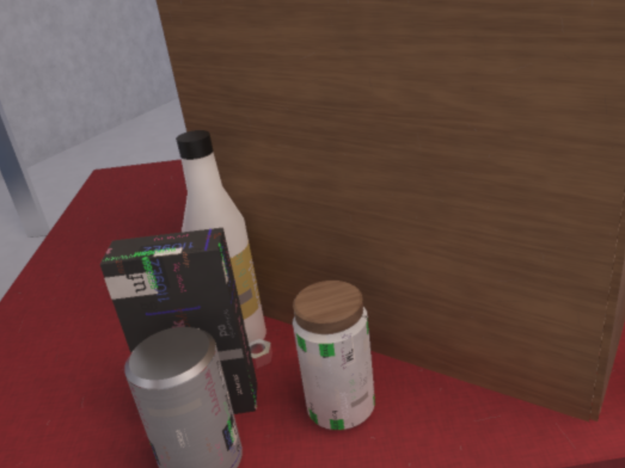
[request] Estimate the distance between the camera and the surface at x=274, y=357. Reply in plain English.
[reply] It's 23.8 in away.
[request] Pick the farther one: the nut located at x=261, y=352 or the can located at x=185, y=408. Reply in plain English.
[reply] The nut, I'd say.
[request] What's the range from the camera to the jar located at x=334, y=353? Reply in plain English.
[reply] I'd say 18.2 in.
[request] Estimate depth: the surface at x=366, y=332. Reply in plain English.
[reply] Around 18.8 in.
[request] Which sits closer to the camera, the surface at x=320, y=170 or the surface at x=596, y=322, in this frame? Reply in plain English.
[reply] It looks like the surface at x=596, y=322 is nearer.
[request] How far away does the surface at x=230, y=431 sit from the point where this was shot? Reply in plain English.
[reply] Somewhere near 18.5 in.
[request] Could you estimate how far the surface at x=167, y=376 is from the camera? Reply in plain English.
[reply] About 16.5 in.
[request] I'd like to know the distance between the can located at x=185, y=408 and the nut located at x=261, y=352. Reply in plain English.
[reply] 6.7 in or so.
